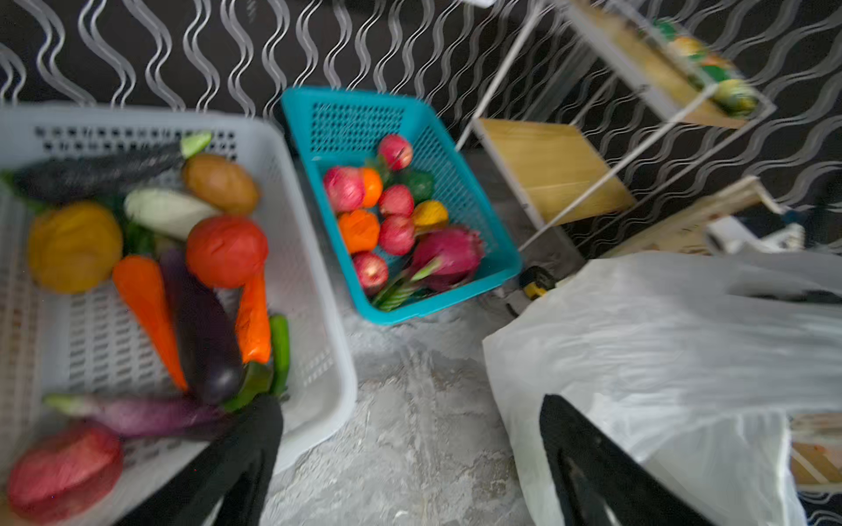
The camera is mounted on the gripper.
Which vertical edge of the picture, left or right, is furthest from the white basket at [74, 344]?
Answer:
right
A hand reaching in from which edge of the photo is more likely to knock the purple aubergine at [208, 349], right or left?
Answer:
left
